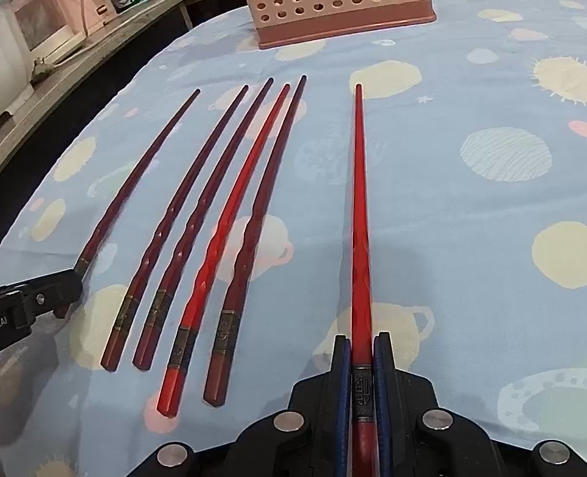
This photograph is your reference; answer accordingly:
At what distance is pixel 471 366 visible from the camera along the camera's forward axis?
0.113m

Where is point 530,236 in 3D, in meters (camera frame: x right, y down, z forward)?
(0.098, -0.001, 0.135)

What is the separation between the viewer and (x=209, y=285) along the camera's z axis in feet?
0.571

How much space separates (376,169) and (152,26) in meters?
0.630

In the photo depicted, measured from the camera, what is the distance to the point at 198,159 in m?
0.247

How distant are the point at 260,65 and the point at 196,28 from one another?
1.035 ft

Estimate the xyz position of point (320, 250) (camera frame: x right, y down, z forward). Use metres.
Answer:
(0.012, 0.005, 0.167)

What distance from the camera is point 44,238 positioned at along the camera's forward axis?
0.885 feet

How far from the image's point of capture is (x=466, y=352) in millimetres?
117

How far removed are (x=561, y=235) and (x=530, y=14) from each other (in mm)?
300

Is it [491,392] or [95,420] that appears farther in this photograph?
[95,420]

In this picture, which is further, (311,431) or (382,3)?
(382,3)

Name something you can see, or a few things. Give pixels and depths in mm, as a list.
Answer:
- bright red chopstick [359,210]: 169 mm

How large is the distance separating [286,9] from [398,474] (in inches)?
15.05

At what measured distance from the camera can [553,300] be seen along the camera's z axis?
0.377ft

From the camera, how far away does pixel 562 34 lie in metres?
0.239

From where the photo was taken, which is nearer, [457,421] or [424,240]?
[457,421]

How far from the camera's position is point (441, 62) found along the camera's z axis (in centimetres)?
24.4
